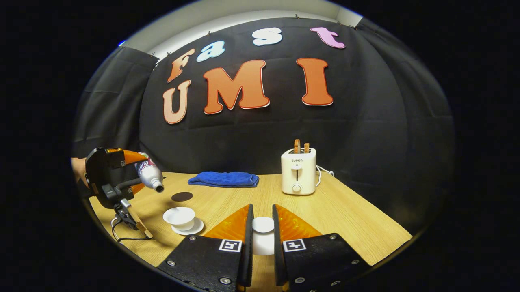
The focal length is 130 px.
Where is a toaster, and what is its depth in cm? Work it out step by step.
Location: (299, 171)
Opposite edges: (280, 168), (316, 167)
Size in the image = √((316 − 280)² + (168 − 167)²) = 36 px
Actual size ≈ 12.2 cm
Distance = focal length × actual size / size in the image = 130 × 12.2 / 36 = 44.1 cm
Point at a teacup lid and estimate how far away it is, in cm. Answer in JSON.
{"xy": [263, 224], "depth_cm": 10.9}
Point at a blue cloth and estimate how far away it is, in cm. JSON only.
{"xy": [224, 179], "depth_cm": 61.0}
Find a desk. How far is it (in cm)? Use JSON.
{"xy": [345, 219], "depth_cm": 22.8}
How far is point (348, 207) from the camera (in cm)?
27.3
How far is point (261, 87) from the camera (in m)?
0.585
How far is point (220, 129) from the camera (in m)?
0.678
